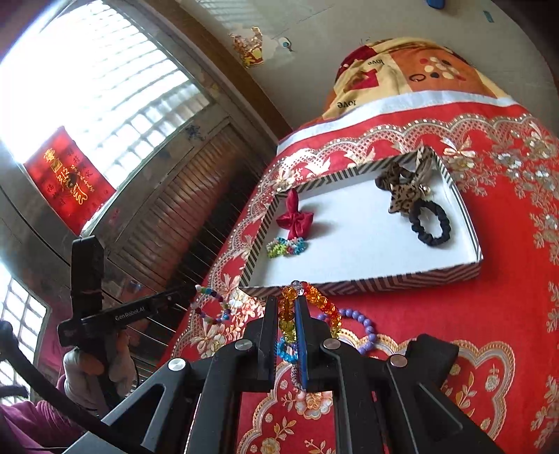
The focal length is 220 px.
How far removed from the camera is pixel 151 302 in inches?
7.21

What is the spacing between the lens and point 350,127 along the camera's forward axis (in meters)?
0.443

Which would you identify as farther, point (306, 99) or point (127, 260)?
point (306, 99)

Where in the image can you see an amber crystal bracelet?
(316,302)

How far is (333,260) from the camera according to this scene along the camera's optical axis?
30.3 centimetres

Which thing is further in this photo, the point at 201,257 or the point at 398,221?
the point at 201,257

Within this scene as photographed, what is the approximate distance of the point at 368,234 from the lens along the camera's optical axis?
11.53 inches

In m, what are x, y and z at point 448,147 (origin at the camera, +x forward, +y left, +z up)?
(0.282, -0.314, 0.189)

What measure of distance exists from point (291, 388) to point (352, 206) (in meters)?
0.291

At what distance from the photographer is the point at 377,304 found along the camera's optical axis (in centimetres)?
22.7

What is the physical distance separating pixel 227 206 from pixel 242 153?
0.729ft

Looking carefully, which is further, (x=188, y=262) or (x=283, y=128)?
(x=283, y=128)

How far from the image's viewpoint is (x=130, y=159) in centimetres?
44.7

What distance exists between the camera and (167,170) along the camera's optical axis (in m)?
0.530

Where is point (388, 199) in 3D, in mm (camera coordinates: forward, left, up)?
(307, -170, 78)

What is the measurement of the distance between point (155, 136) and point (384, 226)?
0.639 m

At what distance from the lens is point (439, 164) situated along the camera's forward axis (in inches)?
9.71

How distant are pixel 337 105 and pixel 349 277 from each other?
47.3 centimetres
